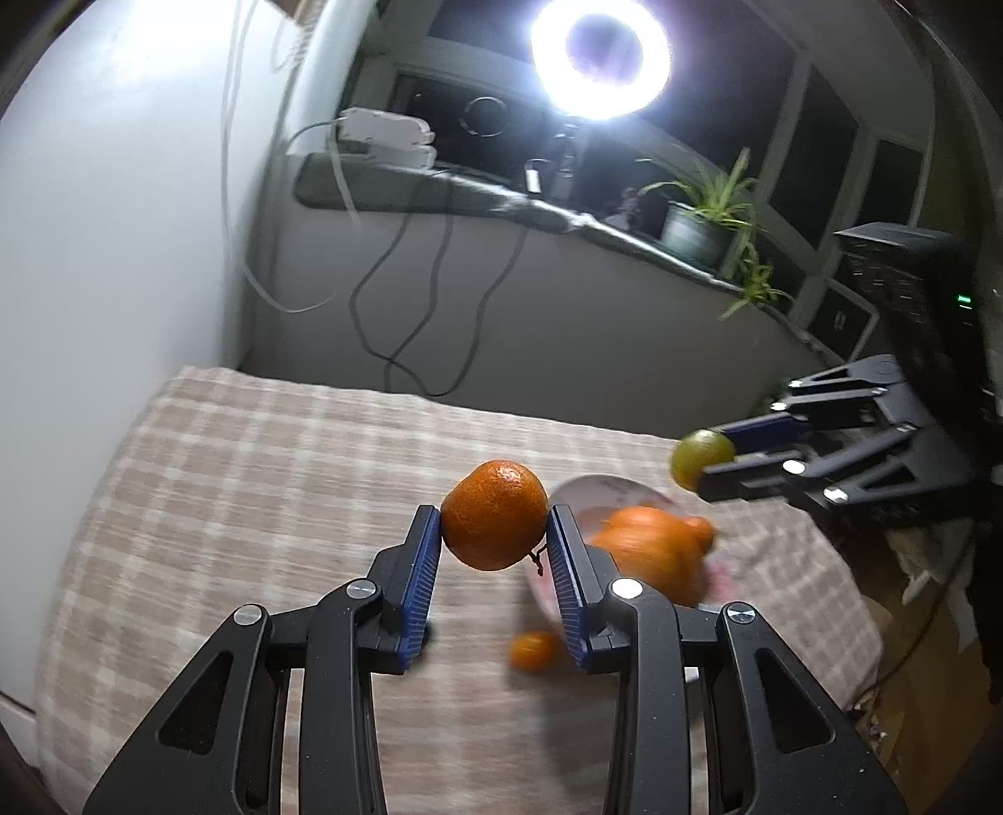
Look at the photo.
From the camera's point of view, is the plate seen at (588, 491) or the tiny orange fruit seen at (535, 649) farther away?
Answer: plate
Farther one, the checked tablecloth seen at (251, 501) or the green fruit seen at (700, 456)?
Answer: checked tablecloth
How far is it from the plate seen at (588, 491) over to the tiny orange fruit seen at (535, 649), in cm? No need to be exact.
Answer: 14
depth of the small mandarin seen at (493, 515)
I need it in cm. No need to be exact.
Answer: 11
